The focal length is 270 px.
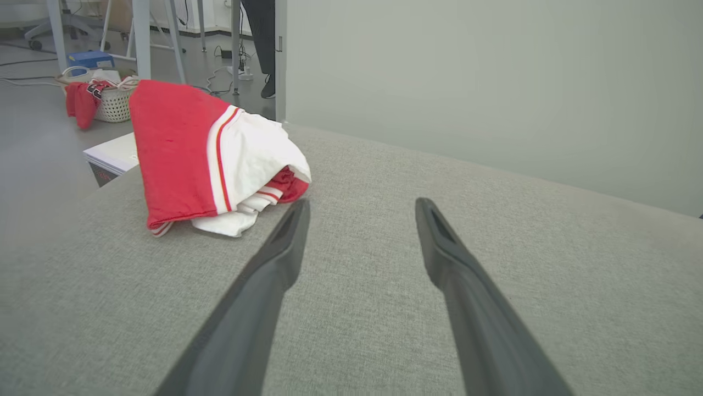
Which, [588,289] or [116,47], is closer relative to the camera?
[588,289]

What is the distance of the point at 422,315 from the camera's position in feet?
0.691

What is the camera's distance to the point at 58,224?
0.247 m

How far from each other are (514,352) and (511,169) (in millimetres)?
730

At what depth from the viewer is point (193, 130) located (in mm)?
258

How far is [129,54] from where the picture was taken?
1767mm

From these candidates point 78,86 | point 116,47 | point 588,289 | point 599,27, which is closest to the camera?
point 588,289

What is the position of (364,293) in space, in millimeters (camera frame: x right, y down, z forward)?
(11, 86, 219)

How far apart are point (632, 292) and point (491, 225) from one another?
146 millimetres

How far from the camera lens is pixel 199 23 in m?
2.194

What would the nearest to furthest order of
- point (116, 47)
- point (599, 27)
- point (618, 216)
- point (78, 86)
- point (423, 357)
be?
1. point (423, 357)
2. point (618, 216)
3. point (599, 27)
4. point (78, 86)
5. point (116, 47)

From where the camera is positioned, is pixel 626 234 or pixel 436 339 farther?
pixel 626 234

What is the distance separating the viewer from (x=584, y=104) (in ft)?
1.823

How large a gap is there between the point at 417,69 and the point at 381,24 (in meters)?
0.121

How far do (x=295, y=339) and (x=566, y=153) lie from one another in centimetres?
72.4

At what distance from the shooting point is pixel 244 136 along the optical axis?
0.275 m

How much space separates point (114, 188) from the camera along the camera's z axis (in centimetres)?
29.5

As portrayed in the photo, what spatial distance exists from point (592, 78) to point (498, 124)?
19.1cm

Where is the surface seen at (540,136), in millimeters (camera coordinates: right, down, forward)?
(441, -122, 613)

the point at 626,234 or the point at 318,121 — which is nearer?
the point at 626,234

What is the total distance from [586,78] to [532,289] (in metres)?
0.534

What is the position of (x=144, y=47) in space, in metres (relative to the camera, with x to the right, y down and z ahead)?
(-0.673, -0.460, 0.848)

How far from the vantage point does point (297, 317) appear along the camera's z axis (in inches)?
7.82
